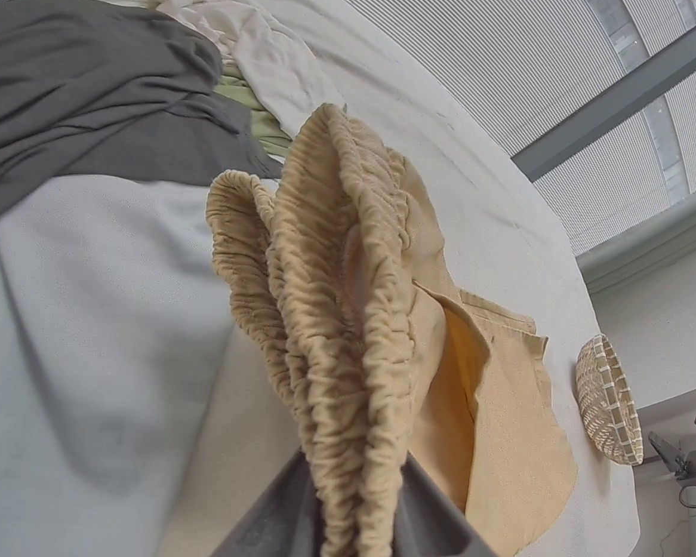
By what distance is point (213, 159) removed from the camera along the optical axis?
0.582 ft

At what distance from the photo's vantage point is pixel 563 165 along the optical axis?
1190mm

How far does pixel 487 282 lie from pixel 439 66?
1046 mm

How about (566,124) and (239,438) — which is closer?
(239,438)

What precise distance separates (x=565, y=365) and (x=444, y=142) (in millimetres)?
487

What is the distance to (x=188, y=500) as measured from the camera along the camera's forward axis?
116 mm

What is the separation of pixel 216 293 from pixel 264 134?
0.512 feet

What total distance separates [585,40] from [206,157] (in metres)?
1.502

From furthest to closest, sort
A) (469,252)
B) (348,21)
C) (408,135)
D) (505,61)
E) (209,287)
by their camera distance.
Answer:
(505,61), (348,21), (408,135), (469,252), (209,287)

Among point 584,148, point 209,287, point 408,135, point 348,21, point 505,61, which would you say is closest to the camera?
point 209,287

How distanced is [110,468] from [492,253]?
0.511 metres

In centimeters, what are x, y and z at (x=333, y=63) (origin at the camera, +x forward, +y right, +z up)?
(41.6, -2.2, 33.0)

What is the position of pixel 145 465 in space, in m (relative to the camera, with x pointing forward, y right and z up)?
(0.107, -0.088, -0.082)

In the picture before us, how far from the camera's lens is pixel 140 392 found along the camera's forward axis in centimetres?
11.6

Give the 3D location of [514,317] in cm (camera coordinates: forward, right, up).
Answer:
(37.8, 22.0, -5.1)

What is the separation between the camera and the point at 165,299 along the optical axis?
0.137 metres

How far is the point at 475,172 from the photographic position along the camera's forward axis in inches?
23.85

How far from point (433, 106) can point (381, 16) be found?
0.602 metres

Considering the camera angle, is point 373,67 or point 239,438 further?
point 373,67

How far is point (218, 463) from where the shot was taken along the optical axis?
13.4cm

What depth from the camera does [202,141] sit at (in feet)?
0.570

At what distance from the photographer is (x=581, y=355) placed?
19.90 inches

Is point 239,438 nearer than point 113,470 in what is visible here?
No
